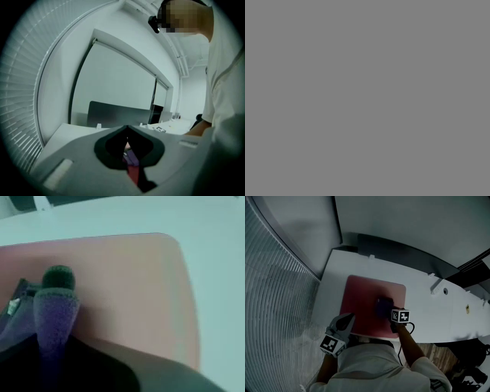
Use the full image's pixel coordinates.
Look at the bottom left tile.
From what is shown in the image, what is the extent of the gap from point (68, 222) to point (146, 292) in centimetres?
22.3

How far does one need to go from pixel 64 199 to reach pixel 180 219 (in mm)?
285

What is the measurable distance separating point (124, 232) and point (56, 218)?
0.178 m

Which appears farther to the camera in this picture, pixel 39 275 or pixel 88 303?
pixel 39 275

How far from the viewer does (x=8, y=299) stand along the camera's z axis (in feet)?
0.505

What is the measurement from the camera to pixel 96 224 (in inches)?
9.82

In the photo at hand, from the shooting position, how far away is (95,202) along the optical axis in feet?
0.985

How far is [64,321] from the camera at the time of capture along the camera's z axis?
8.4 cm

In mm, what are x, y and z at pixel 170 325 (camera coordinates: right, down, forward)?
(47, 31, 148)

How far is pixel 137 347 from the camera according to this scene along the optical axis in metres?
0.137

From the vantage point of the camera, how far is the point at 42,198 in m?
0.277

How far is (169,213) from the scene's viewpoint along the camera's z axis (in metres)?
0.257

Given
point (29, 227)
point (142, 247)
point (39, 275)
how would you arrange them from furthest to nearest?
1. point (29, 227)
2. point (142, 247)
3. point (39, 275)

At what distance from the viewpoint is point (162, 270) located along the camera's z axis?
18.2 centimetres

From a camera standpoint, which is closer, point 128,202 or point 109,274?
point 109,274

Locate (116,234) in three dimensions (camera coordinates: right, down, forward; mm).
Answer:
(-6, -98, 229)

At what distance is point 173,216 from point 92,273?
7.40 inches
